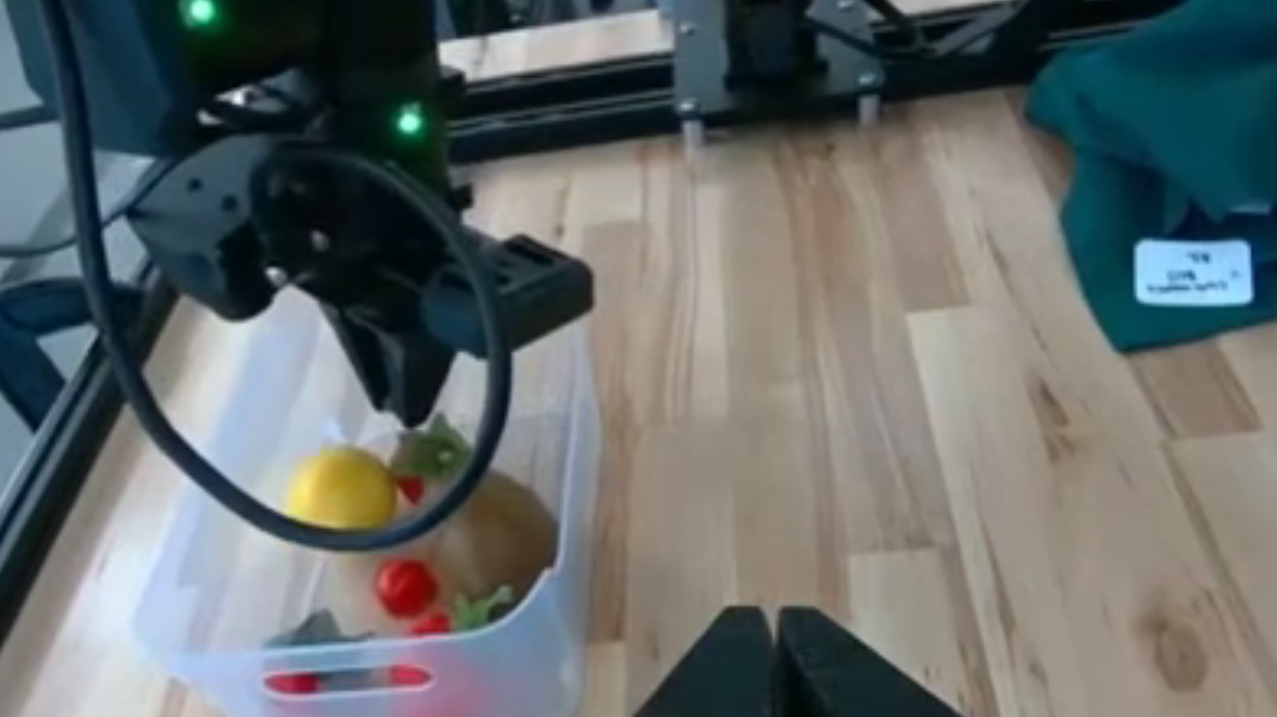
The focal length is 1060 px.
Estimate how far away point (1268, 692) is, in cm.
35.7
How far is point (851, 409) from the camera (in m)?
0.481
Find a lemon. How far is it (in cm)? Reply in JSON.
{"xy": [340, 490], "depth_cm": 38.8}
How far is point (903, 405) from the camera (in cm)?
47.8
